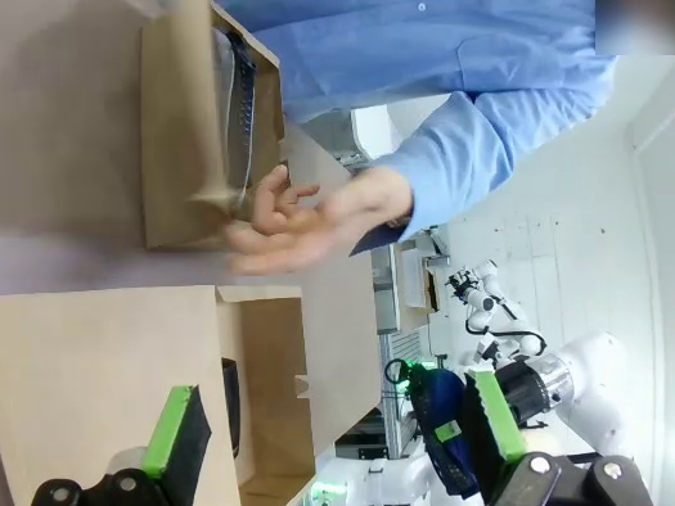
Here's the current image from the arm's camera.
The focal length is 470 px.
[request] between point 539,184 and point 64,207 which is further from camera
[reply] point 539,184
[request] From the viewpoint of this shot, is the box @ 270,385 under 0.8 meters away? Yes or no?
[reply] yes
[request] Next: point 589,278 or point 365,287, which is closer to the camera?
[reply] point 365,287
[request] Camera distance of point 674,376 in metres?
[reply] 2.62 meters
